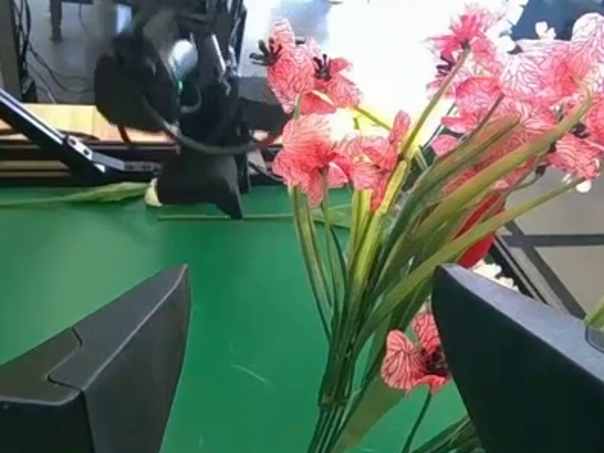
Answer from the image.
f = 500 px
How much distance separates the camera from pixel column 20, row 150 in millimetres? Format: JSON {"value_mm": 584}
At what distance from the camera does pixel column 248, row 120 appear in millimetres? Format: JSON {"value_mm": 437}
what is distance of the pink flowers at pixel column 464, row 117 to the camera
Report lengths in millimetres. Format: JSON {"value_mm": 193}
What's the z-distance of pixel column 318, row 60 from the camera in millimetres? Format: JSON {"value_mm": 197}
